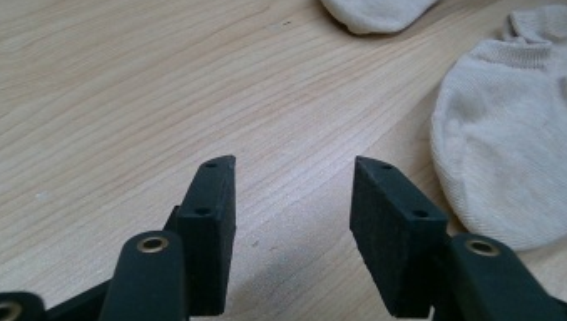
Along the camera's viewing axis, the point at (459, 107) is 16.7 cm out.
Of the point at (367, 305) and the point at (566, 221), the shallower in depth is the point at (367, 305).
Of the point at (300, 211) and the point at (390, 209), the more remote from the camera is the point at (300, 211).
